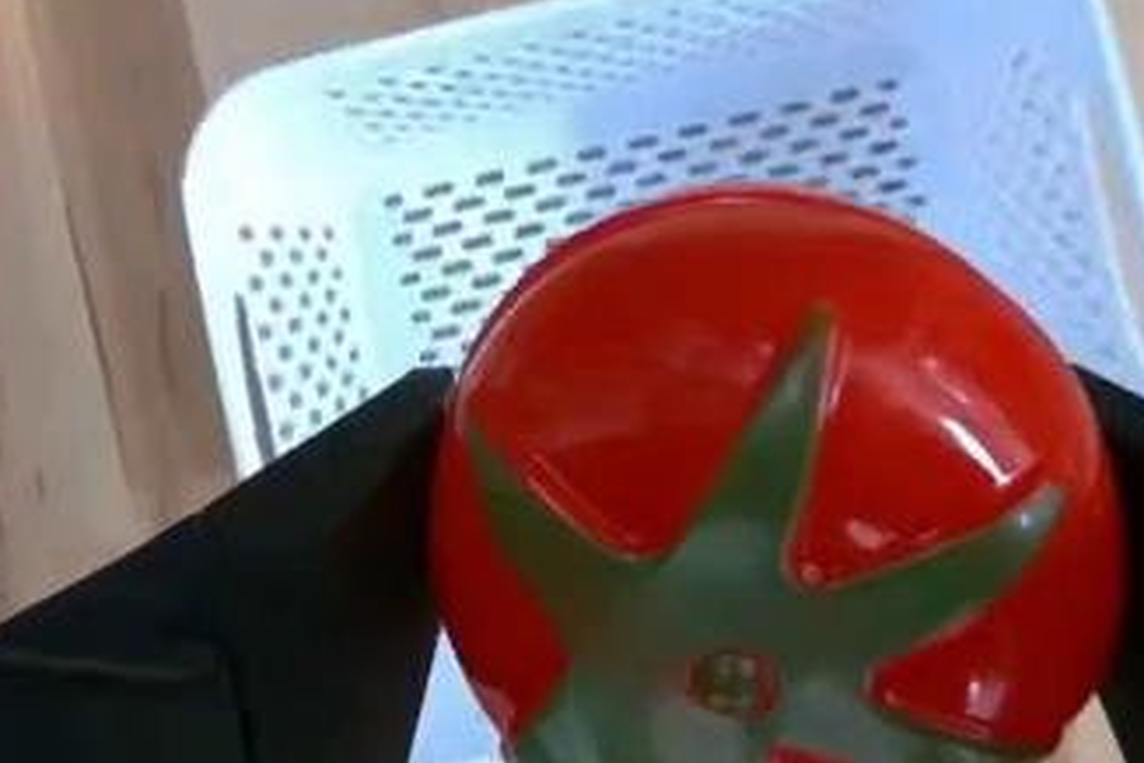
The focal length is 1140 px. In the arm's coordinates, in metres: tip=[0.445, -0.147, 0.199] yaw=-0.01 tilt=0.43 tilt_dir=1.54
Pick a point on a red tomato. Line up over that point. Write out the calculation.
Red tomato: pixel (774, 519)
Going straight down, the gripper lands at: (761, 417)
Offset right in the picture ≈ -0.003 m
Offset up in the picture ≈ -0.004 m
Picture right, in the arm's axes = (cos(yaw), sin(yaw)) = (cos(-0.01), sin(-0.01)) = (1.000, -0.010)
Picture up, in the arm's axes = (-sin(yaw), cos(yaw)) = (0.010, 1.000)
Move = offset right · picture right + offset up · picture up = -0.003 · (1.000, -0.010) + (-0.004) · (0.010, 1.000) = (-0.003, -0.004) m
Goal = tip + move = (0.445, -0.147) + (-0.003, -0.004) = (0.442, -0.151) m
Length of the move = √((-0.003)² + (-0.004)²) = 0.005 m
Already lined up (within 0.02 m)? 0.005 < 0.02, so yes
